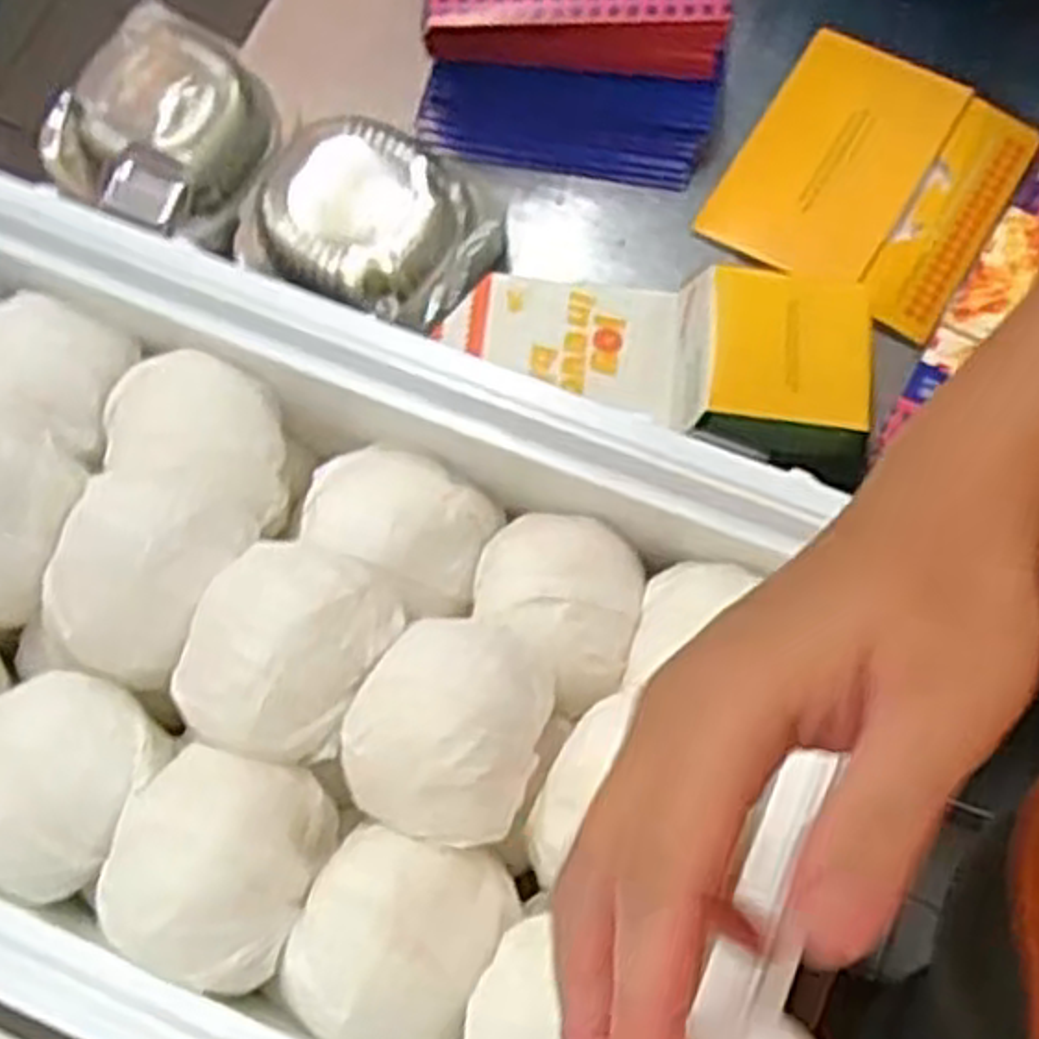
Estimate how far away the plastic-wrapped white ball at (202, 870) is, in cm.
48.1
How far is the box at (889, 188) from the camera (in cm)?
75.6
